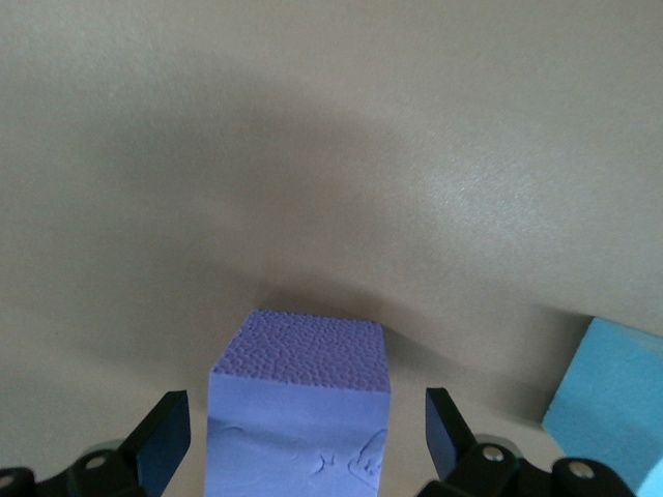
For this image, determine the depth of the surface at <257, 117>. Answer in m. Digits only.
0.166
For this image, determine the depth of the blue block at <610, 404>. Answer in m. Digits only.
0.159
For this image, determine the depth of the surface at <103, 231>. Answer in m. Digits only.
0.179
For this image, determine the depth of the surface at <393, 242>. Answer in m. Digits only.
0.175
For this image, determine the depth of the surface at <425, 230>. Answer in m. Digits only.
0.173
